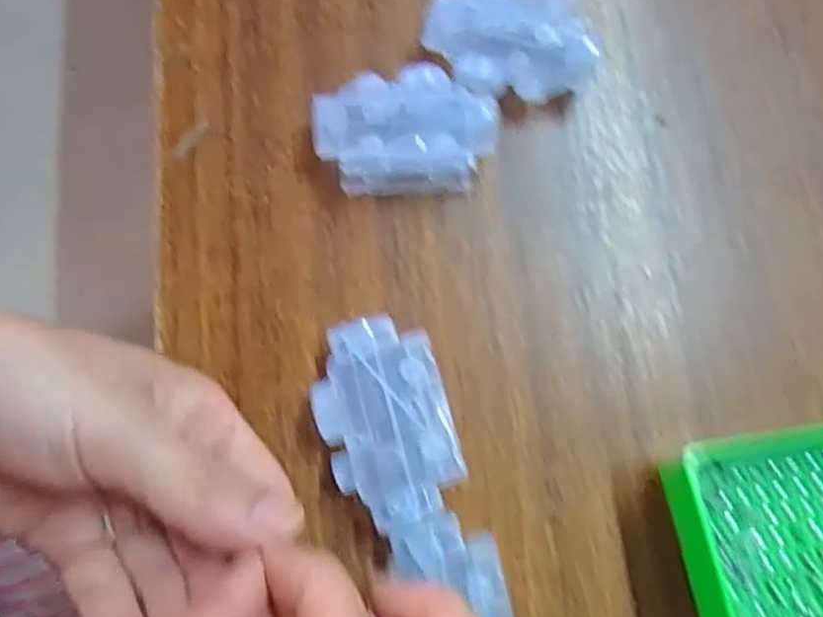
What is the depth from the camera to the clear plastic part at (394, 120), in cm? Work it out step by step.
Opposite edges: (310, 128), (499, 128)
Physical size parallel to the image plane ≈ 7.4 cm
Size in pixels = 499 − 310 = 189 px
Focal length ≈ 740 px
Depth = focal length × physical size ÷ size in pixels = 740 × 7.4 ÷ 189 = 29.0 cm
